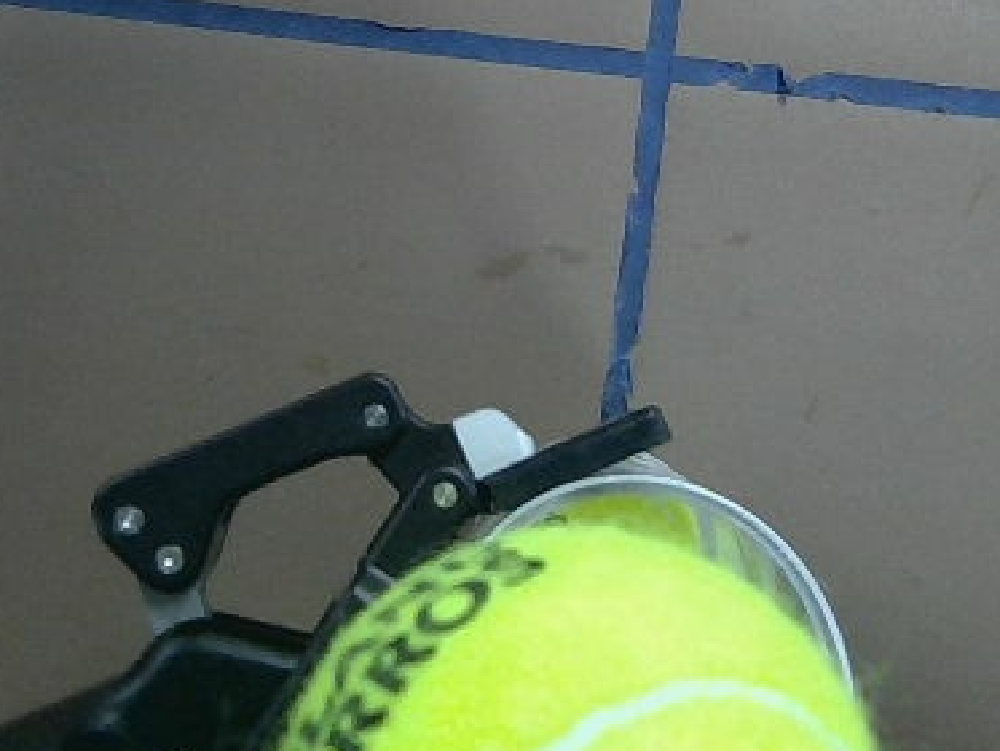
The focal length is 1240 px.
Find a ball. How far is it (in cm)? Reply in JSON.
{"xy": [569, 698], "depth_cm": 14.6}
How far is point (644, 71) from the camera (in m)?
0.442
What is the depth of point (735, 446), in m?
0.428
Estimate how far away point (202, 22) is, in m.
0.458
